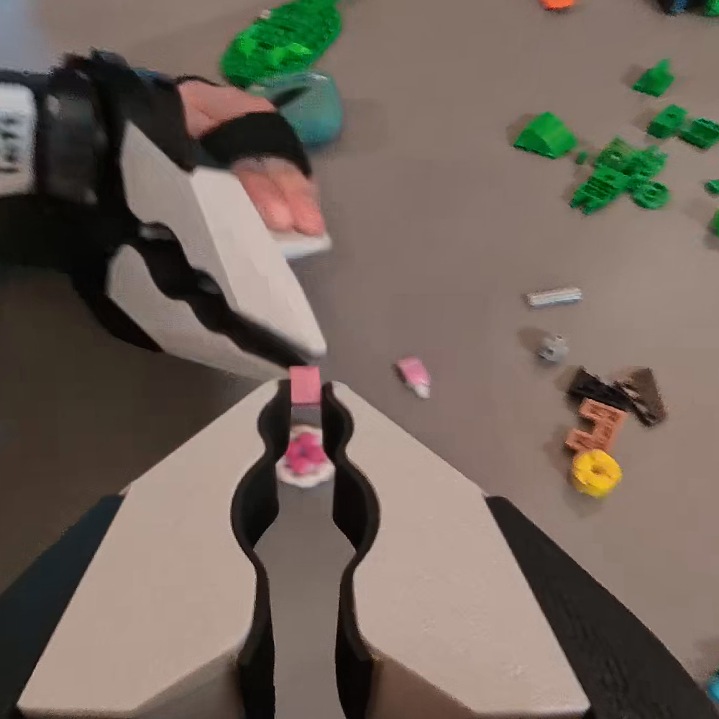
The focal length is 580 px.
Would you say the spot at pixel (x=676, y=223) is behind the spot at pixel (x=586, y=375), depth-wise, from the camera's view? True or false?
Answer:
True.
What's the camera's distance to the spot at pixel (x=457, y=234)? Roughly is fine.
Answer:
32cm.
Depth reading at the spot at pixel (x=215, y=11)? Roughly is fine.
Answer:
47cm.
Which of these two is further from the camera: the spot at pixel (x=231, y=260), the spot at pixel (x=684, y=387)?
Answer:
The spot at pixel (x=684, y=387).
